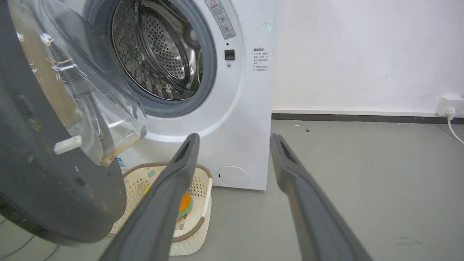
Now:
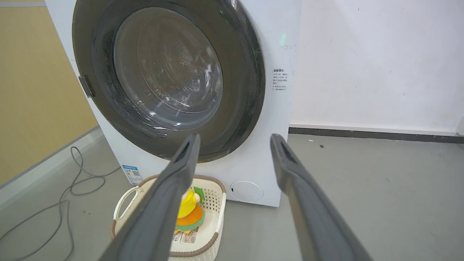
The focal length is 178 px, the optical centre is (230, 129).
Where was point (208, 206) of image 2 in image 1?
[196, 193]
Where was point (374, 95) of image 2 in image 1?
[357, 78]
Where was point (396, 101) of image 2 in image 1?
[379, 84]
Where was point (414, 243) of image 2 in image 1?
[395, 218]
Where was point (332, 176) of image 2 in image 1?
[317, 159]
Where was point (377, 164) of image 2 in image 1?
[361, 145]
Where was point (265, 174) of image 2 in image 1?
[250, 158]
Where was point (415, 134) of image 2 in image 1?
[396, 116]
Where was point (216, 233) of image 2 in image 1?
[202, 218]
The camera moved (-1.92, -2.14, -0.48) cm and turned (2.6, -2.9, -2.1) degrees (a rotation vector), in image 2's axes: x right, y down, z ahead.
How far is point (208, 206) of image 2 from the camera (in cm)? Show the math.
In image 1: (196, 193)
Lens distortion: small
Corrected for the turn = (196, 193) rotated by (-2.6, 2.9, 2.1) degrees = (202, 201)
Disparity in x = 202 - 208 = -6 px, too small to triangulate
Estimated depth: about 61.5 cm
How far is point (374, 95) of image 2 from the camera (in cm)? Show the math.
In image 1: (357, 78)
Lens distortion: small
Corrected for the turn = (357, 78) rotated by (-2.6, 2.9, 2.1) degrees = (371, 90)
Disparity in y = 90 - 95 = -5 px, too small to triangulate
Estimated depth: about 83.0 cm
